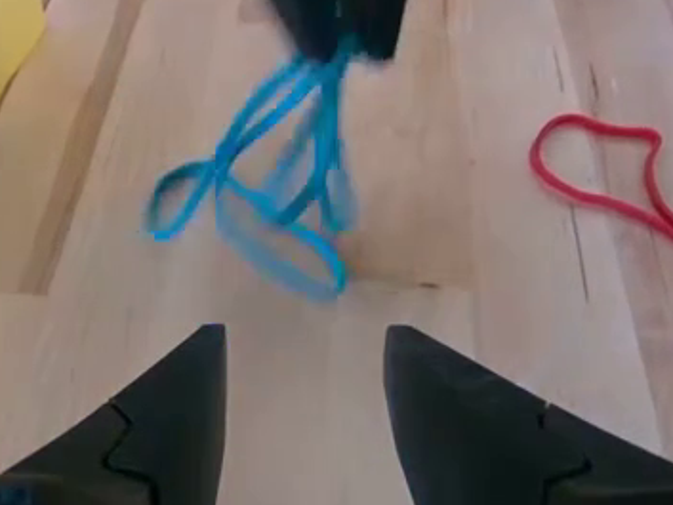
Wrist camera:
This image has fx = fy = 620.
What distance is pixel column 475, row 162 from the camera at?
222 mm.
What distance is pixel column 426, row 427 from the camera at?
89 mm.
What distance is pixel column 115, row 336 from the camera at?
179 mm.
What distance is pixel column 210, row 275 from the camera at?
192 mm.
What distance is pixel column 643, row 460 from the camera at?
67 mm.
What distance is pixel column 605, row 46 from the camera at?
258 mm.
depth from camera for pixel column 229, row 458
163 mm.
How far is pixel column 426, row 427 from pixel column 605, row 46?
220 mm.
